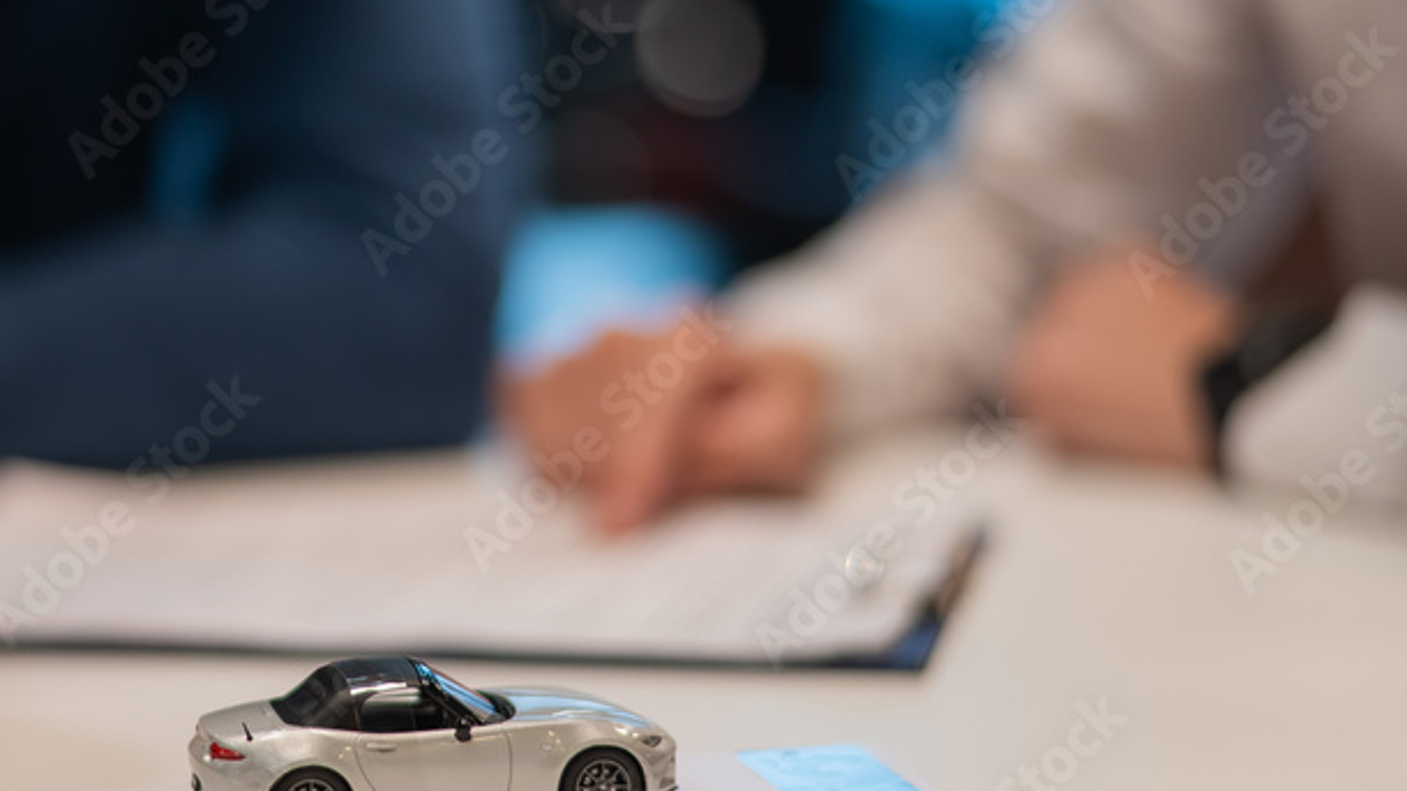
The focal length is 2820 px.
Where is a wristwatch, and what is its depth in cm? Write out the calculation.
Location: (1253, 365)
Edges: (1209, 460), (1299, 310)
Apparent size = sqrt((1299 - 1209)^2 + (460 - 310)^2) = 175 px
Real size ≈ 4.9 cm
Distance from the camera = focal length * real size / apparent size = 2820 * 4.9 / 175 = 79.0 cm
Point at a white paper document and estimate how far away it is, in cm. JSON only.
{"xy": [372, 563], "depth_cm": 70.5}
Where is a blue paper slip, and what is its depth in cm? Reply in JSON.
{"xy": [845, 787], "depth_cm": 50.6}
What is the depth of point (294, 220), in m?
0.902
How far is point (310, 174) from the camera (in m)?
0.915
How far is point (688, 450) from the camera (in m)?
0.800
